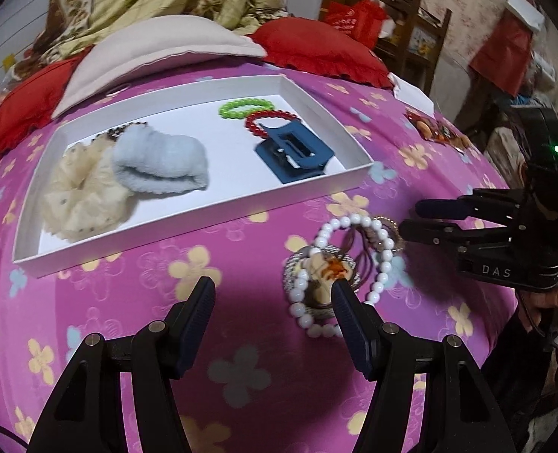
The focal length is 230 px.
### How far into the scene is the spot at pixel (185,78), counting from the camera (cm)? Reply in plain English.
The scene depth at the spot at pixel (185,78) is 33.0 cm.

### How far into the scene is the spot at pixel (267,169), counting from the camera (cm)? Reply in plain English.
The scene depth at the spot at pixel (267,169) is 21.6 cm.

### How far into the scene is the spot at pixel (323,53), counting from the camera (cm)? Reply in plain English.
The scene depth at the spot at pixel (323,53) is 39.4 cm.

